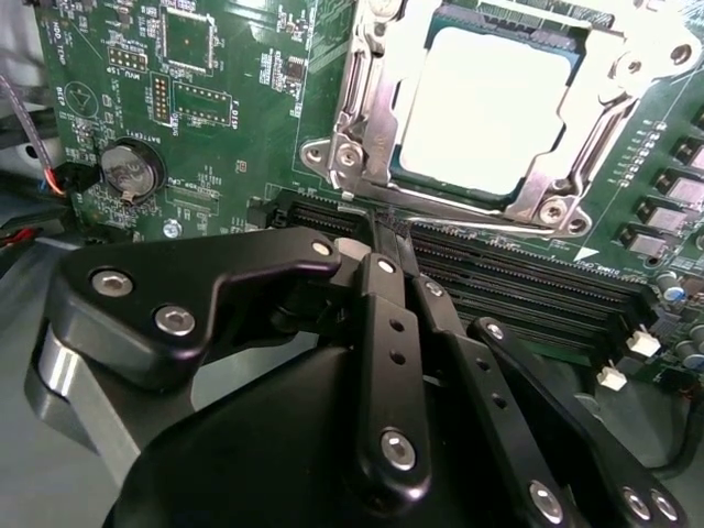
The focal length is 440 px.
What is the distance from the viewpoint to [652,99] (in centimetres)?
12.5

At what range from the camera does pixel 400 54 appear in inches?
4.80

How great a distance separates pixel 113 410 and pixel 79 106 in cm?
13.2

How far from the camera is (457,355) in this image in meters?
0.10

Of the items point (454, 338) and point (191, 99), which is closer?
point (454, 338)

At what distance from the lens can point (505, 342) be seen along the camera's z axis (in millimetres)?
116

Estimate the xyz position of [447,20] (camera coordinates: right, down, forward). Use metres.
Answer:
(0.026, -0.064, 0.116)

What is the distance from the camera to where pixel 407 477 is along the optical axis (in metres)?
0.06

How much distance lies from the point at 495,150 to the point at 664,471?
130mm

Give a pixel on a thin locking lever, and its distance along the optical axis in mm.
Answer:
(497, 227), 153 mm

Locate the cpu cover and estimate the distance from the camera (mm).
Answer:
[572, 166], 134 mm

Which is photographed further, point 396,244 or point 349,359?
point 396,244

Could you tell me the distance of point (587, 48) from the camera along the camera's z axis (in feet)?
0.38

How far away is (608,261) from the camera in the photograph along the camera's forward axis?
0.513 ft

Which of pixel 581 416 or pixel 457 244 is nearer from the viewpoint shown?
pixel 581 416

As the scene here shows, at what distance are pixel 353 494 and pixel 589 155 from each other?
120 millimetres

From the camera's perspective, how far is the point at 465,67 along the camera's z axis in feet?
0.40

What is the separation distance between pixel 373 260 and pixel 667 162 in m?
0.10

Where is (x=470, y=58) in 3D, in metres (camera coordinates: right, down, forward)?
(0.033, -0.055, 0.119)
